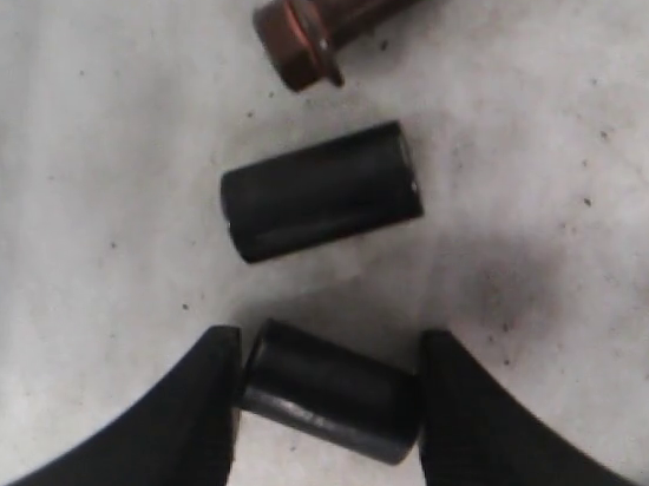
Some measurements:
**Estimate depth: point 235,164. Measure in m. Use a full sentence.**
Point 235,164 has a depth from the camera of 0.112m.

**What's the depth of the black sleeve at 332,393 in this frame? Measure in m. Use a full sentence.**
From the lens, the black sleeve at 332,393 is about 0.109m away.

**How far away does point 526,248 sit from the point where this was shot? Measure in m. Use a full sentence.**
The distance from the camera to point 526,248 is 0.114m.

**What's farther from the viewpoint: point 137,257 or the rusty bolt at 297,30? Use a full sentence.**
Ranking point 137,257 and the rusty bolt at 297,30 by depth, the farther comes out as point 137,257.

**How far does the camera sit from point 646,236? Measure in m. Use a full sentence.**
The scene depth at point 646,236 is 0.112m.

